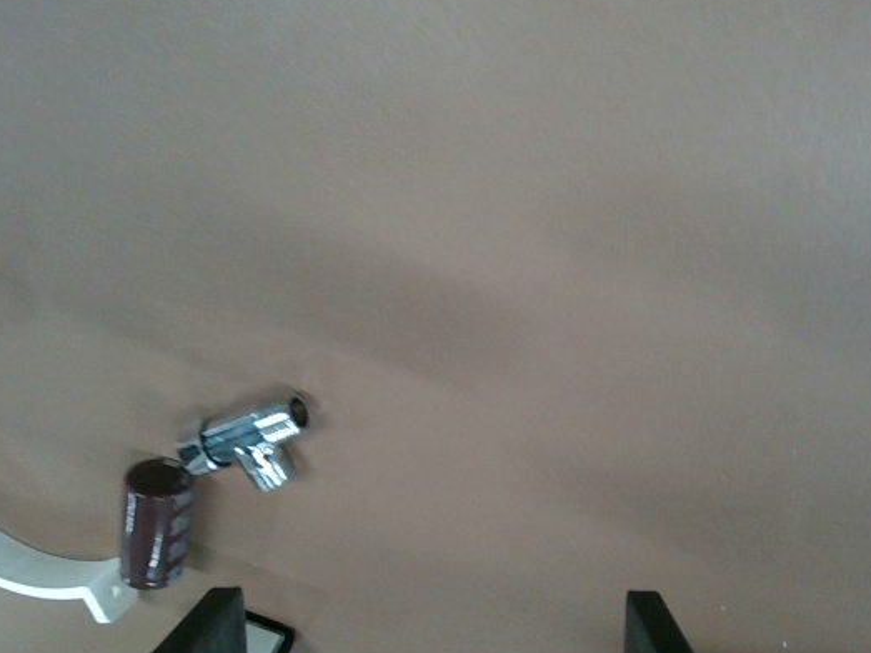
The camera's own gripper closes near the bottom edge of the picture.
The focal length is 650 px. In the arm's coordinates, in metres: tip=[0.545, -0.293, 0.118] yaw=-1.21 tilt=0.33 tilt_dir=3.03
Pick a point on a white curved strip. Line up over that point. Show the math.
White curved strip: at (2, 560)
Where the gripper would land: (493, 419)
Offset right in the picture ≈ -0.268 m
Offset up in the picture ≈ -0.095 m
Picture right, in the arm's axes = (cos(yaw), sin(yaw)) = (cos(-1.21), sin(-1.21)) = (0.353, -0.936)
Picture up, in the arm's axes = (-sin(yaw), cos(yaw)) = (0.936, 0.353)
Move = offset right · picture right + offset up · picture up = -0.268 · (0.353, -0.936) + (-0.095) · (0.936, 0.353) = (-0.184, 0.217) m
Goal = tip + move = (0.545, -0.293) + (-0.184, 0.217) = (0.361, -0.076) m
Length of the move = √((-0.184)² + 0.217²) = 0.285 m
Lined up already (within 0.02 m)? 0.285 ≥ 0.02, so no
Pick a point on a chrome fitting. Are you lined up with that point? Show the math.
Chrome fitting: at (250, 440)
Where the gripper would land: (493, 419)
Offset right in the picture ≈ -0.104 m
Offset up in the picture ≈ -0.008 m
Picture right, in the arm's axes = (cos(yaw), sin(yaw)) = (cos(-1.21), sin(-1.21)) = (0.353, -0.936)
Picture up, in the arm's axes = (-sin(yaw), cos(yaw)) = (0.936, 0.353)
Move = offset right · picture right + offset up · picture up = -0.104 · (0.353, -0.936) + (-0.008) · (0.936, 0.353) = (-0.044, 0.095) m
Goal = tip + move = (0.545, -0.293) + (-0.044, 0.095) = (0.501, -0.198) m
Length of the move = √((-0.044)² + 0.095²) = 0.105 m
Lined up (within 0.02 m)? 0.105 ≥ 0.02, so no
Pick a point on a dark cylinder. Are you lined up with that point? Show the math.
Dark cylinder: at (157, 522)
Where the gripper would land: (493, 419)
Offset right in the picture ≈ -0.156 m
Offset up in the picture ≈ -0.052 m
Picture right, in the arm's axes = (cos(yaw), sin(yaw)) = (cos(-1.21), sin(-1.21)) = (0.353, -0.936)
Picture up, in the arm's axes = (-sin(yaw), cos(yaw)) = (0.936, 0.353)
Move = offset right · picture right + offset up · picture up = -0.156 · (0.353, -0.936) + (-0.052) · (0.936, 0.353) = (-0.104, 0.128) m
Goal = tip + move = (0.545, -0.293) + (-0.104, 0.128) = (0.441, -0.165) m
Length of the move = √((-0.104)² + 0.128²) = 0.165 m
Lined up (within 0.02 m)? 0.165 ≥ 0.02, so no
